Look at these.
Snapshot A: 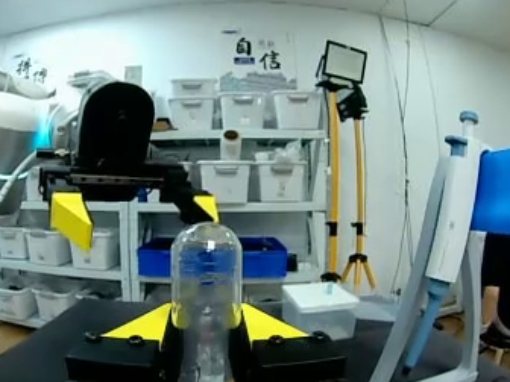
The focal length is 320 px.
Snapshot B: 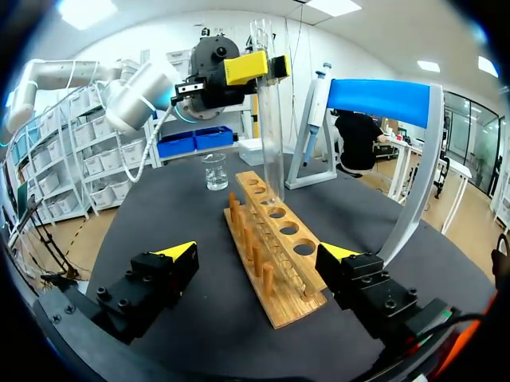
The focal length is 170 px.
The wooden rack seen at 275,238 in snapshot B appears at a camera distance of 17 centimeters.
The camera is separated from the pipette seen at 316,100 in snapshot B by 28 centimeters.
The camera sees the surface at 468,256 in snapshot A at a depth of 28 centimeters.
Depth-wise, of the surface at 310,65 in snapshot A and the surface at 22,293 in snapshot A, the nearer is the surface at 22,293 in snapshot A.
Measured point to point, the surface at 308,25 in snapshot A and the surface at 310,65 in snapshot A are 40 centimeters apart.
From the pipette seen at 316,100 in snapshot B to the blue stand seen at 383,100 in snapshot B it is 13 centimeters.
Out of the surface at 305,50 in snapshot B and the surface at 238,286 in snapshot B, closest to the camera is the surface at 238,286 in snapshot B.
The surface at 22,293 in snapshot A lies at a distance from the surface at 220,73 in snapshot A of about 217 centimeters.
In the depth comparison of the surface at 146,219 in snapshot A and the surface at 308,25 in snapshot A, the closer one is the surface at 146,219 in snapshot A.
